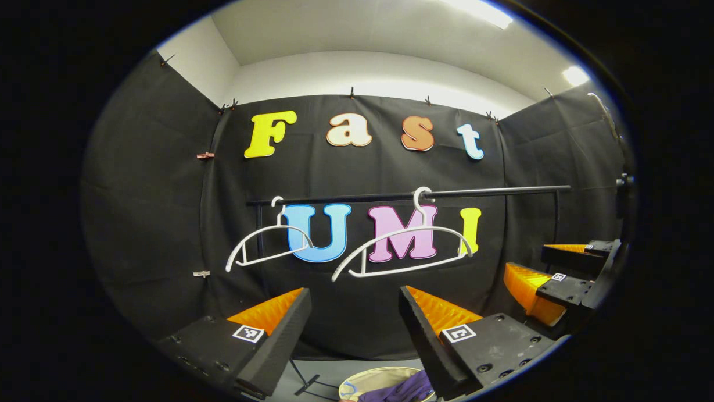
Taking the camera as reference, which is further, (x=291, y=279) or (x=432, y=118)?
(x=432, y=118)

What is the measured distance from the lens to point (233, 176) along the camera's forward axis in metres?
0.84

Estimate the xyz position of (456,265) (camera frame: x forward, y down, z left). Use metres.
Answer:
(0.849, 0.397, -0.543)

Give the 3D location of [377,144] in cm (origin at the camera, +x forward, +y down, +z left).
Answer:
(92.7, -33.5, -11.0)

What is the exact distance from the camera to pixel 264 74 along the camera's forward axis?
97.7cm

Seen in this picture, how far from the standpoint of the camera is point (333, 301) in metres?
0.80

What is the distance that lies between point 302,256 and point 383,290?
17.22 inches

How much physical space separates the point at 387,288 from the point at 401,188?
57.3 cm

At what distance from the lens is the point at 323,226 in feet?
2.75

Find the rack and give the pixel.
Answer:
(309, 386)

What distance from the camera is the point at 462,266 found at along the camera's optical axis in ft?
2.79

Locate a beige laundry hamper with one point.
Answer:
[364,378]

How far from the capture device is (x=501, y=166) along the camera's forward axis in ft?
3.10

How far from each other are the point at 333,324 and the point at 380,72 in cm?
186.0

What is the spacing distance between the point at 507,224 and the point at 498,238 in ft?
0.39

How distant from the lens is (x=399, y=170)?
0.92 metres

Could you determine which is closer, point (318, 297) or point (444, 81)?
point (318, 297)

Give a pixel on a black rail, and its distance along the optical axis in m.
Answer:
(408,195), 0.394 m

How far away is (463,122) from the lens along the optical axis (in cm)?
97.8
